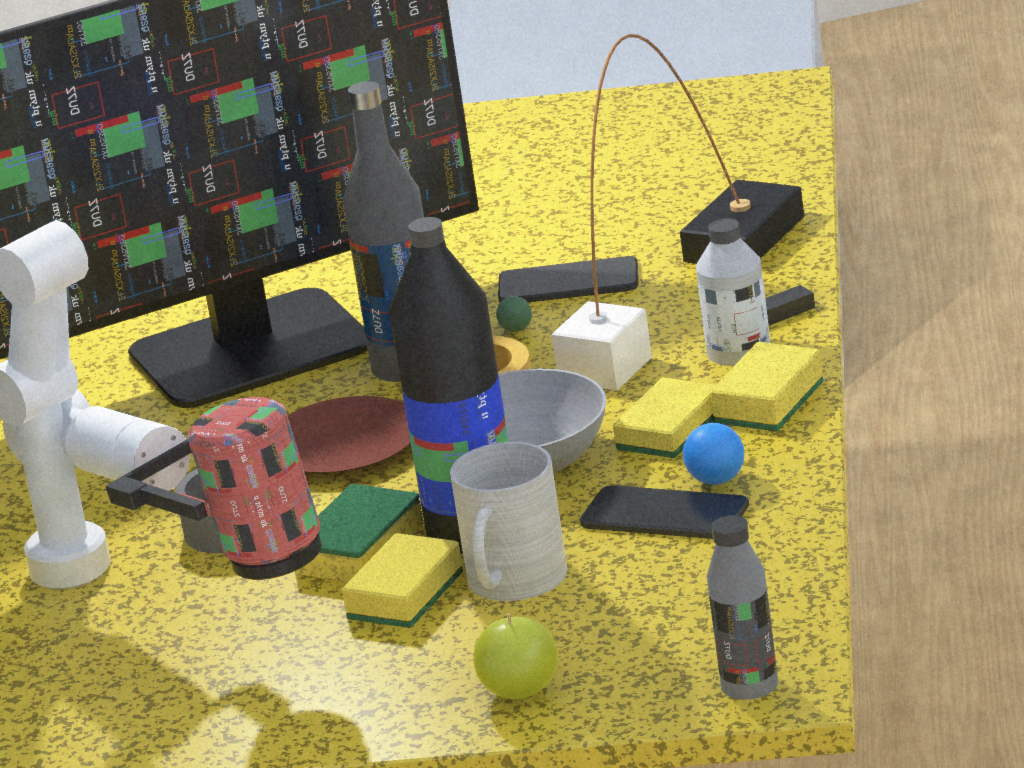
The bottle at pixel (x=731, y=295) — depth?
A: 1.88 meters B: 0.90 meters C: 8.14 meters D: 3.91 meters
D
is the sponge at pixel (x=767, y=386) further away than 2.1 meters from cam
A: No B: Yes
B
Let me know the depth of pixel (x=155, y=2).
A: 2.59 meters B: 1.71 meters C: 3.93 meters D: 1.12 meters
C
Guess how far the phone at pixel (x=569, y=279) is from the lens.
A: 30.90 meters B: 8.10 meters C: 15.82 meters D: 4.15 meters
D
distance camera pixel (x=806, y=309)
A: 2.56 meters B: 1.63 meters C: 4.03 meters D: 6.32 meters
C
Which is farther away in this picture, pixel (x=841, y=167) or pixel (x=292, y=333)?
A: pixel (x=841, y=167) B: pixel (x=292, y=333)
A
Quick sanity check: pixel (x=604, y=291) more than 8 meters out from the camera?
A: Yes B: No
B
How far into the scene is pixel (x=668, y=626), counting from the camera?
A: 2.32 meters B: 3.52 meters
B
